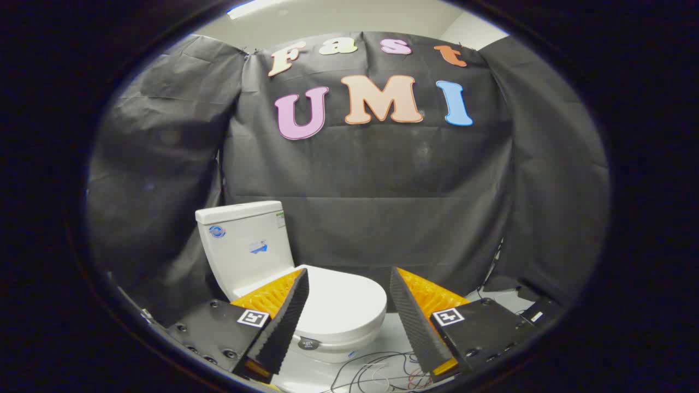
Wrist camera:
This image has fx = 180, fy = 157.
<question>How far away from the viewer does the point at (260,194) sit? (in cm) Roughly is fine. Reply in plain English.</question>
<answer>The z-distance from the camera to the point at (260,194) is 83cm.</answer>
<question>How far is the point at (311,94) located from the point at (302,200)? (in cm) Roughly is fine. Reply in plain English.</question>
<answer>Taking depth into account, the point at (311,94) and the point at (302,200) are 60cm apart.</answer>
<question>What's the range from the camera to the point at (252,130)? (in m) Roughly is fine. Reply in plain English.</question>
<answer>The point at (252,130) sits 0.79m from the camera.</answer>
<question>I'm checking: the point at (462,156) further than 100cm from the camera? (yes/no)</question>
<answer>No.</answer>
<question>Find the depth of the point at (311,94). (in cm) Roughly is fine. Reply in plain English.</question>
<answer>From the viewpoint of this photo, the point at (311,94) is 69cm away.</answer>
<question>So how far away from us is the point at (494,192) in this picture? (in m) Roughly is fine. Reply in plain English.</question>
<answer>The distance from the camera to the point at (494,192) is 0.61m.</answer>
